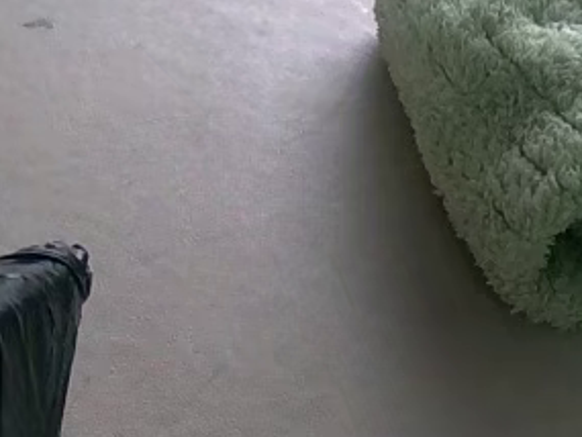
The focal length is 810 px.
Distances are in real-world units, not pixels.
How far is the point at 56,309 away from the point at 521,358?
11.4 cm

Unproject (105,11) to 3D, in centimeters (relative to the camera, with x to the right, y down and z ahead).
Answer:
(-5.5, -6.2, 24.0)

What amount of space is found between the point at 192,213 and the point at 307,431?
61 mm

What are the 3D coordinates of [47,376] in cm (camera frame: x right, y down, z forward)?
(-2.6, 1.7, 8.7)

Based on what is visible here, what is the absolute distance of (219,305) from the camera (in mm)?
173

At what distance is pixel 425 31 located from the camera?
0.22 metres

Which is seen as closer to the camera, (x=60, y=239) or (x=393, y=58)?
(x=60, y=239)

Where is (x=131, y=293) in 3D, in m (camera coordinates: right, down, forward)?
(-0.034, 0.016, 0.172)

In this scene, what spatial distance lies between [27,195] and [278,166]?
0.06 m

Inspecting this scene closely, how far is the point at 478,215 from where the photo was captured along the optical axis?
0.19 m

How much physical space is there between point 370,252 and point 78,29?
0.359ft

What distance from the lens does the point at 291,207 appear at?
0.644ft

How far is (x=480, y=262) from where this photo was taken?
7.46 inches

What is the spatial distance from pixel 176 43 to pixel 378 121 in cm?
6.3

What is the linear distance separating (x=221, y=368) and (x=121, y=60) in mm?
103

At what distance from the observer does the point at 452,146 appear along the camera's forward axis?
204 millimetres

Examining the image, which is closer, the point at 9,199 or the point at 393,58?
the point at 9,199

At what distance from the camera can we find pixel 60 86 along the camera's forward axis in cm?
21.3

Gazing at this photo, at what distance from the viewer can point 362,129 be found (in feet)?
0.73

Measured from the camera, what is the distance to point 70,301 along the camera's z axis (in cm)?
9.6
